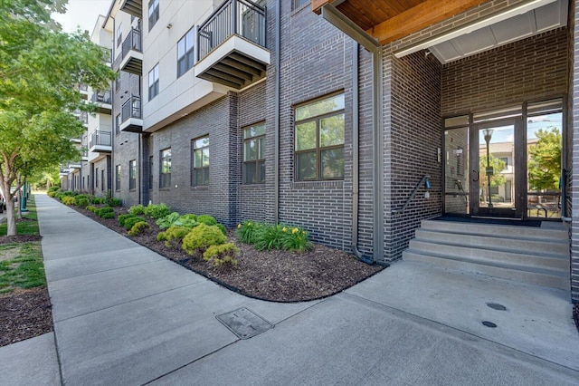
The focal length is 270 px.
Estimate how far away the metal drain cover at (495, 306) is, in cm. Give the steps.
Edge pixels: (486, 304), (506, 308)
Actual size ≈ 25.7 cm
Size in pixels = √((506 - 486)² + (308 - 304)²) = 20 px
Depth = focal length × actual size / size in pixels = 270 × 25.7 / 20 = 346.9 cm
